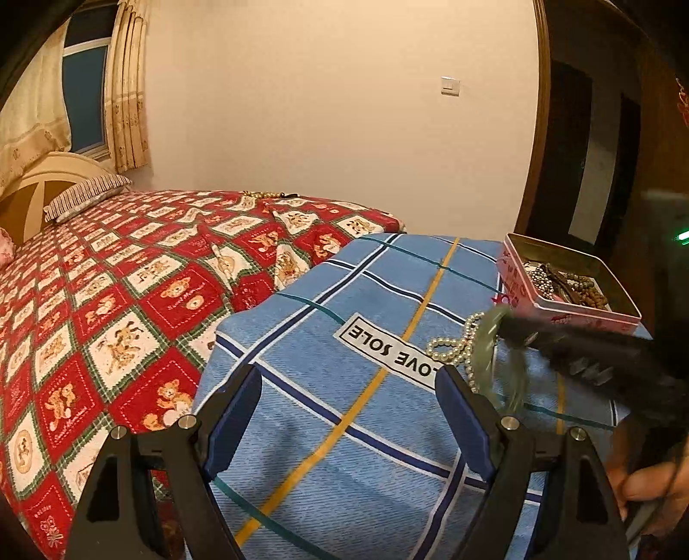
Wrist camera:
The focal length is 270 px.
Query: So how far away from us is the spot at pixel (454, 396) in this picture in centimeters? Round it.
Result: Estimated at 9 cm.
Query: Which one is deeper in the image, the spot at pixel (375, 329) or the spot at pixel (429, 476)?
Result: My answer is the spot at pixel (375, 329).
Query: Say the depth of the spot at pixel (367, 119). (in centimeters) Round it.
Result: Roughly 113 cm.
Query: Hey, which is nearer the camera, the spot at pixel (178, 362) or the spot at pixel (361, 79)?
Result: I'd say the spot at pixel (178, 362).
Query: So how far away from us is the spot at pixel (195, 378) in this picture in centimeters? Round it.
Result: Depth: 19 cm.
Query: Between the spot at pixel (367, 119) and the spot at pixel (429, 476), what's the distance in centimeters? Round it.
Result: roughly 143 cm
